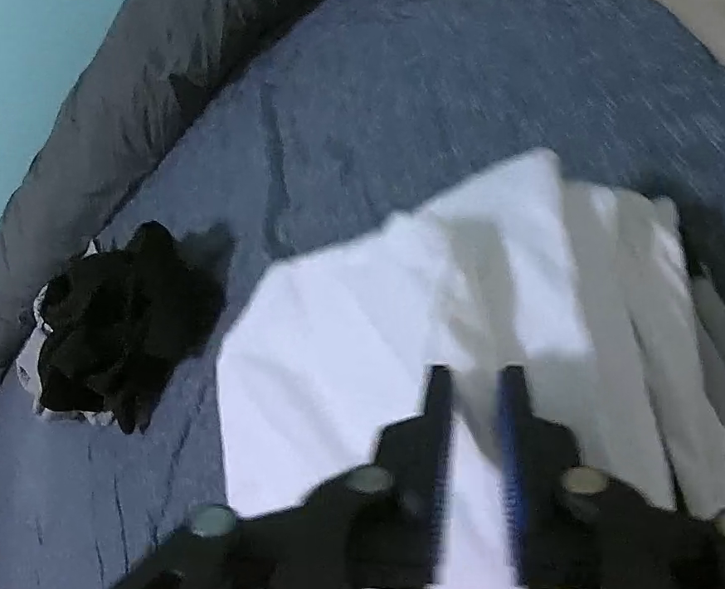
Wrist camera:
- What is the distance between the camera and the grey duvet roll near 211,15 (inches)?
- 26.5 inches.
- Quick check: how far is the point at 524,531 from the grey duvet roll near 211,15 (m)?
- 0.796 metres.
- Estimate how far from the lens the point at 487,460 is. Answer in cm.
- 13.3 centimetres.
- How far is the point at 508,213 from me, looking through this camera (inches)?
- 6.7 inches.
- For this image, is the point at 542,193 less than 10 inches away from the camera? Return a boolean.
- True
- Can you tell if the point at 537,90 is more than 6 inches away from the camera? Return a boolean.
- True
